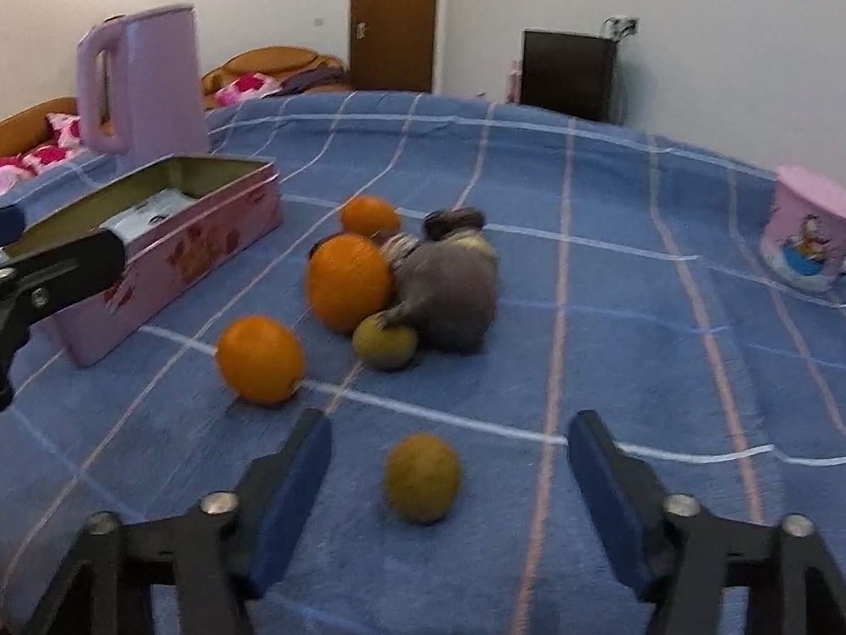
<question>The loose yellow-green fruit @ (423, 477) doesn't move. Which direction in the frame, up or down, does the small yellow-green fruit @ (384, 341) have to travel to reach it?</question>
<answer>down</answer>
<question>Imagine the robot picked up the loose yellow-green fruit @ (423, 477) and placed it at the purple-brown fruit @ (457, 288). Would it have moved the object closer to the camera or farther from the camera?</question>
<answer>farther</answer>
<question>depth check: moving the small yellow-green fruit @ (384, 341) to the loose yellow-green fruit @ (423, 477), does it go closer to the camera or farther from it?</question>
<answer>closer</answer>
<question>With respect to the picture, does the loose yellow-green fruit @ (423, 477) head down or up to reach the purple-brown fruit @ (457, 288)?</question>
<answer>up</answer>
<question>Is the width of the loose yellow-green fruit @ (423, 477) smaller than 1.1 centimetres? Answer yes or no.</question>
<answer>no</answer>
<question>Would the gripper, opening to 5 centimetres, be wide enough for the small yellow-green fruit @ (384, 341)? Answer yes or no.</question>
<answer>yes</answer>
